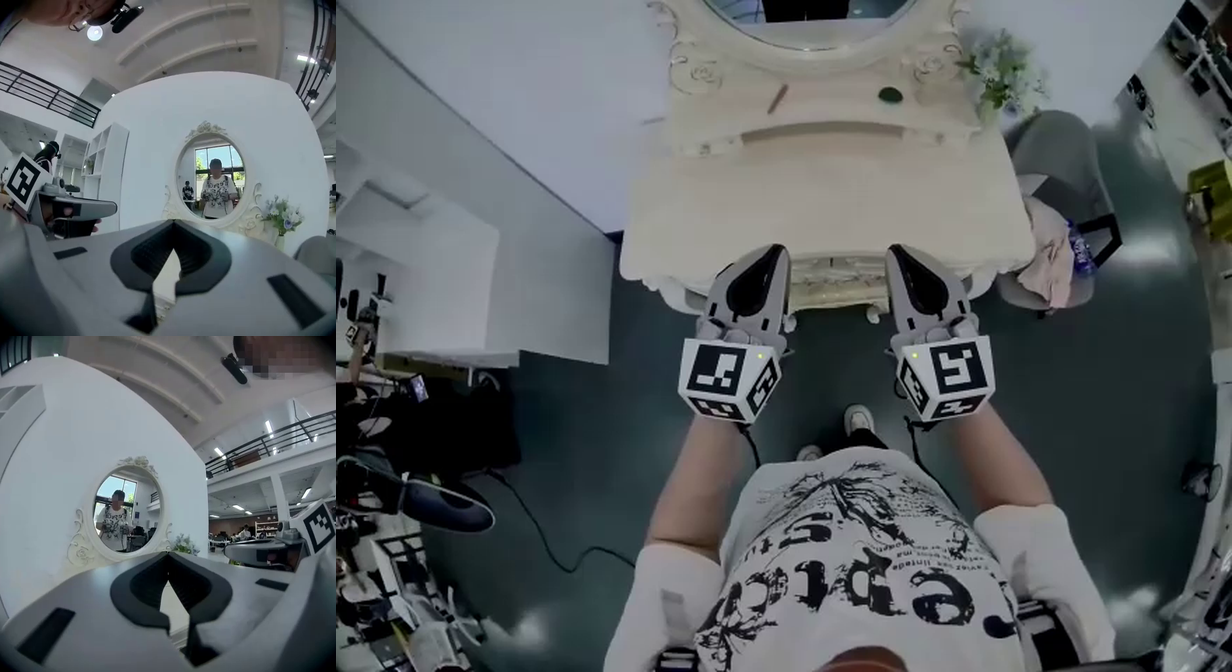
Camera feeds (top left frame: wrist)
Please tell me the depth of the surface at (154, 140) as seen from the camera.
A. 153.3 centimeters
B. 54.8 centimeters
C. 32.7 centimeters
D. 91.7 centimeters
D
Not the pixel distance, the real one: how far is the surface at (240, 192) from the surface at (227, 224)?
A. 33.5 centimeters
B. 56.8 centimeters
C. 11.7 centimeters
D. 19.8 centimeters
D
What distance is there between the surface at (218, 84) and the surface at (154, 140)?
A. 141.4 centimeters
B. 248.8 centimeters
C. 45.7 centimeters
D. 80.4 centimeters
D
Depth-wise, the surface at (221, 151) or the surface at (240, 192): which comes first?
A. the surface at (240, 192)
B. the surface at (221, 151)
A
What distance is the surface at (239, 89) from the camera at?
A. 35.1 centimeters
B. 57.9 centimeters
B
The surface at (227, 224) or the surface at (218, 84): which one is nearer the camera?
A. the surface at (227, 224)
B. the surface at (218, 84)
A
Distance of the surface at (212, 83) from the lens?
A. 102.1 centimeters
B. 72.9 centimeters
B
